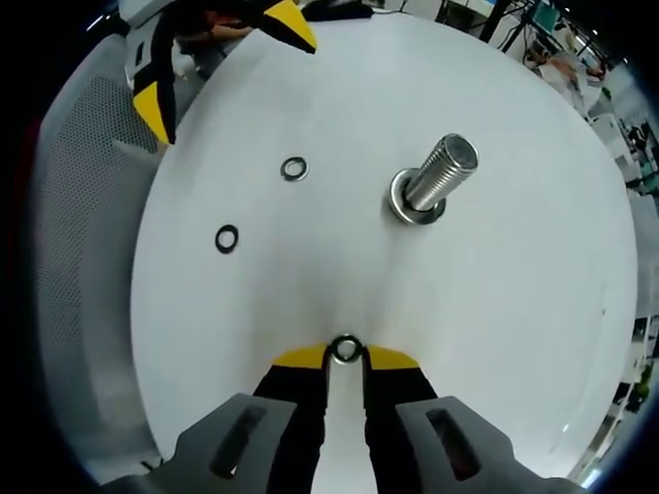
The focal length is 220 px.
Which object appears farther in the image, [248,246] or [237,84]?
[237,84]

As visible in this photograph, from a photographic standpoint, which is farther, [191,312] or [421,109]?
[421,109]

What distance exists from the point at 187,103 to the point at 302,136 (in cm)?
15.6

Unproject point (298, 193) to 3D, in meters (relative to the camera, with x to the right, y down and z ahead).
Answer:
(-0.026, -0.038, 0.139)

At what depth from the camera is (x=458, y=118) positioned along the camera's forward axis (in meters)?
0.151

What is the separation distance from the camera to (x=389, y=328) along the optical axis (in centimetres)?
12.8

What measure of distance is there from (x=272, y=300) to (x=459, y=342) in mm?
131

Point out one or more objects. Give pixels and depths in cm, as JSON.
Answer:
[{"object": "washer", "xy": [347, 351], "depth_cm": 12.4}]

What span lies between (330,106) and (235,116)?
83 mm

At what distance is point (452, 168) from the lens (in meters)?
0.075

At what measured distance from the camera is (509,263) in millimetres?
134

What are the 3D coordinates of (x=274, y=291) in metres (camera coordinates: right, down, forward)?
(-0.039, 0.025, 0.130)

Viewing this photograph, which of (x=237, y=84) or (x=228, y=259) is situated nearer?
(x=228, y=259)

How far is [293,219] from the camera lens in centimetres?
13.6

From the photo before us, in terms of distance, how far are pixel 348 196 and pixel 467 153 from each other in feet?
0.269

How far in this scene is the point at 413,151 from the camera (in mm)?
144

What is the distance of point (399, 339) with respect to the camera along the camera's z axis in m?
0.127

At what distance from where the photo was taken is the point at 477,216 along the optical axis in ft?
0.454
